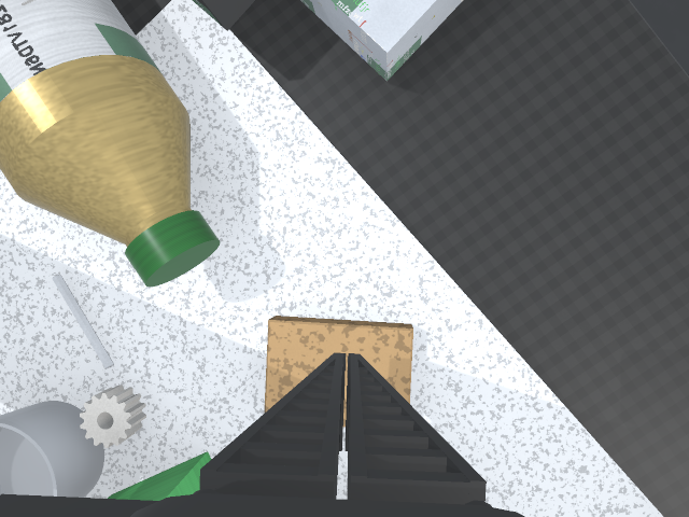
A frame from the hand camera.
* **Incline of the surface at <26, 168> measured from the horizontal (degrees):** 40
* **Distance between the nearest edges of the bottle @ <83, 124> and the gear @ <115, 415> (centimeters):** 5.8
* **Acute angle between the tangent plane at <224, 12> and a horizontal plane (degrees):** 72
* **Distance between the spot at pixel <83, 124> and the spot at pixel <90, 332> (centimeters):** 10.2
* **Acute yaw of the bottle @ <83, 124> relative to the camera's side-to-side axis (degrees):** 55
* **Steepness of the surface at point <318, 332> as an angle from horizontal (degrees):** 0
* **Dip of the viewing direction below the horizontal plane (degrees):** 85
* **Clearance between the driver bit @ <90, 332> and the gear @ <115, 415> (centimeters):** 0.9
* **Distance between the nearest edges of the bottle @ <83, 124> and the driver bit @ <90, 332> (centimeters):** 3.9
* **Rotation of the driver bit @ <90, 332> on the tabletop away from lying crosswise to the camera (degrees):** 58
